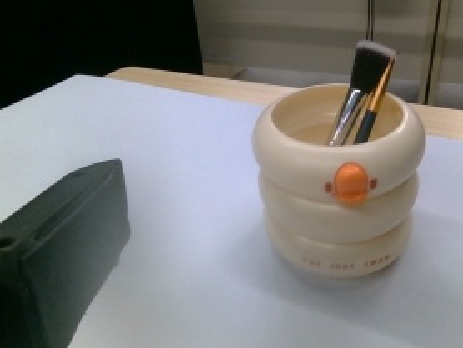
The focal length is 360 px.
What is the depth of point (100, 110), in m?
0.49
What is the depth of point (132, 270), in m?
0.26
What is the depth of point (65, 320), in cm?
6.5
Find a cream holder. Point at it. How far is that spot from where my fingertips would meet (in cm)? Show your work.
Where the fingertips would meet: at (298, 168), depth ≈ 11.2 cm
Cream holder: at (337, 187), depth ≈ 18.2 cm
Ahead = object depth − fingertip depth = 18.2 − 11.2 = 7.0 cm
Right of the fingertips ≈ 2.5 cm
Down from the fingertips ≈ 1.4 cm
Distance = √(ahead² + right² + down²) = √(7.0² + 2.5² + 1.4²) = 7.6 cm
